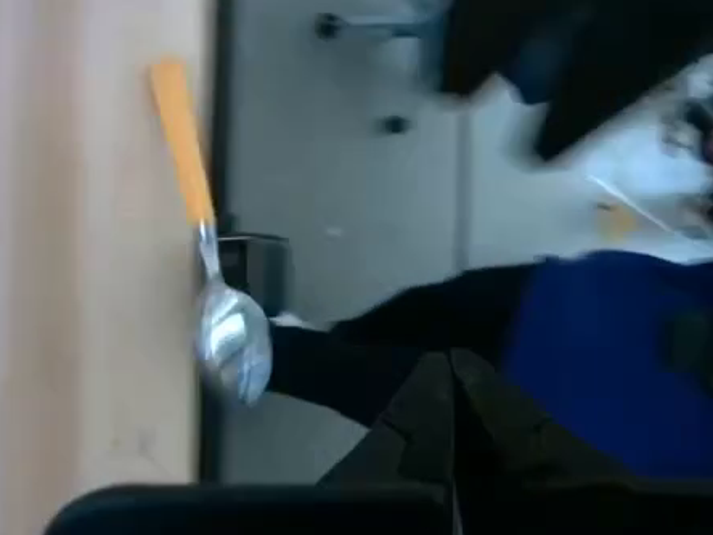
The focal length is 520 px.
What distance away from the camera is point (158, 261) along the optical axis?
0.303m

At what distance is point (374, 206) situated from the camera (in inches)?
67.92

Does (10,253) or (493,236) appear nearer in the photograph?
(10,253)

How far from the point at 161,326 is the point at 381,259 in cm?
145.8

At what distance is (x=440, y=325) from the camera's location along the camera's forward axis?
0.972m

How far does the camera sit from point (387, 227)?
177.7 cm

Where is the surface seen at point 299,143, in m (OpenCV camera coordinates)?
(-0.156, -0.345, 1.485)

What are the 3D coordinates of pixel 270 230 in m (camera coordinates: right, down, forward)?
(-0.225, -0.097, 1.407)

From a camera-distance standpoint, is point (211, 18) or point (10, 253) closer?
point (10, 253)

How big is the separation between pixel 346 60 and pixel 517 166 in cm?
124.6

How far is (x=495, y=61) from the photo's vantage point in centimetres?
14.6

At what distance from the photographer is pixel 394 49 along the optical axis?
5.902 feet

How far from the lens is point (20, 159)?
25.6 centimetres

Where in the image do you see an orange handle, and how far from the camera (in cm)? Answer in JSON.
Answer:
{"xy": [187, 153], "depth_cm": 31.8}

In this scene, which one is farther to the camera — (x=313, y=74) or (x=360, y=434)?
(x=360, y=434)

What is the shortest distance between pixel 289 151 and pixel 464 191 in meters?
0.937

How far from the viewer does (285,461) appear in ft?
4.688

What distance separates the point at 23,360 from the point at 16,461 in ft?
0.153
